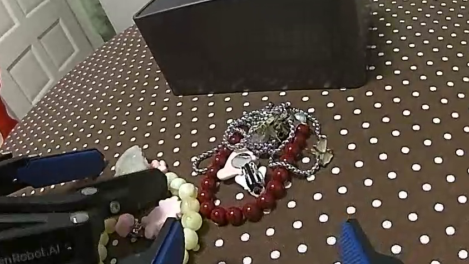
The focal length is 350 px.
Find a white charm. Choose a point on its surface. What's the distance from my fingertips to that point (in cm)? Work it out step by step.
Where the fingertips would meet: at (262, 237), depth ≈ 12.9 cm
White charm: at (238, 160), depth ≈ 17.2 cm
Ahead = object depth - fingertip depth = 17.2 - 12.9 = 4.3 cm
Right of the fingertips ≈ -1.1 cm
Down from the fingertips ≈ -2.8 cm
Straight-line distance = √(ahead² + right² + down²) = √(4.3² + (-1.1)² + (-2.8)²) = 5.2 cm
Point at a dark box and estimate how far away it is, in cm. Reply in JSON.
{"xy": [281, 19], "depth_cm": 17.7}
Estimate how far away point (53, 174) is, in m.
0.183
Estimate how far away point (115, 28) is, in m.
1.231
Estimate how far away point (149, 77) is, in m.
0.283
